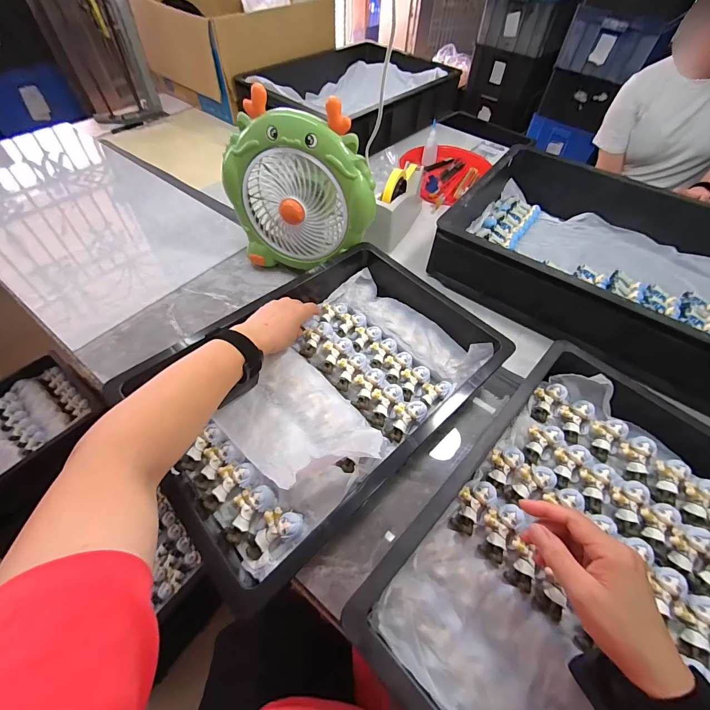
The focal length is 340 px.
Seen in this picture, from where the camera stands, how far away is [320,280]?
1.971 feet

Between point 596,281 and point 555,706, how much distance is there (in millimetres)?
627

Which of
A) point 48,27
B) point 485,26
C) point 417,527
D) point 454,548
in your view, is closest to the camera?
point 417,527

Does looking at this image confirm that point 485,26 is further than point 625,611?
Yes

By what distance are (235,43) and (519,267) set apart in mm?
943

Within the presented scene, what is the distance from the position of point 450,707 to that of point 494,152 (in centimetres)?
116.7

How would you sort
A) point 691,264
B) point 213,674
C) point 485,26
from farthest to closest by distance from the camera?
point 485,26 > point 691,264 > point 213,674

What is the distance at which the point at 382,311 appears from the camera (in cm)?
57.4

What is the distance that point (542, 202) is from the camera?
767mm

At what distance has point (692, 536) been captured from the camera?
14.28 inches

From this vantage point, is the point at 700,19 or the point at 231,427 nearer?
the point at 231,427

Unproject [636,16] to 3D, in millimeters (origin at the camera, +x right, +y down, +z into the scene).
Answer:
(1104, -1327, 1321)

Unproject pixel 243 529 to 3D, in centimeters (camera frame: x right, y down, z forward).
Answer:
(-12.1, 19.0, 36.6)

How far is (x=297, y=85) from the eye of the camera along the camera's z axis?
1056mm

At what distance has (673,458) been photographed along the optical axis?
42.1 cm

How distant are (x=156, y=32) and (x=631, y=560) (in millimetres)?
1434

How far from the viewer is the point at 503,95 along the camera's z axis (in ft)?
5.808

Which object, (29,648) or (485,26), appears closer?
(29,648)

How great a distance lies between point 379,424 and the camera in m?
0.445

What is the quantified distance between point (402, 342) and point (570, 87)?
182.5 centimetres

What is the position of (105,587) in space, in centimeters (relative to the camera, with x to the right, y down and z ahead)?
(-13.7, 12.8, 18.6)

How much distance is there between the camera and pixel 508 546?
0.376 metres

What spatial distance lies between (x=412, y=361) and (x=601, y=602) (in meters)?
0.343
